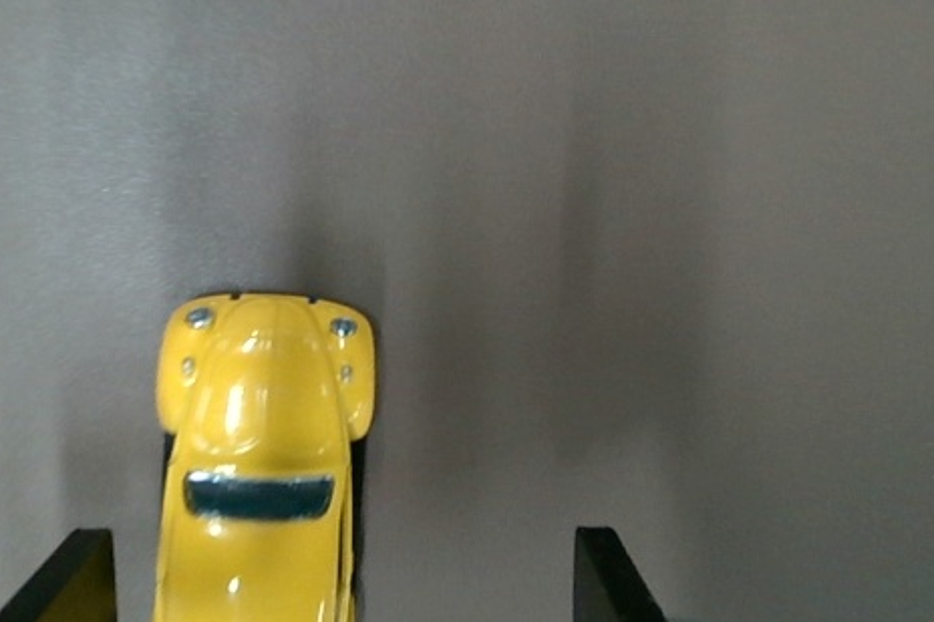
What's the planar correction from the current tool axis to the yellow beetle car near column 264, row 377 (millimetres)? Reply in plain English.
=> It needs 16 mm left and 36 mm up.
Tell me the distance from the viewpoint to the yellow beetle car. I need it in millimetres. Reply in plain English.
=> I'd say 161 mm.
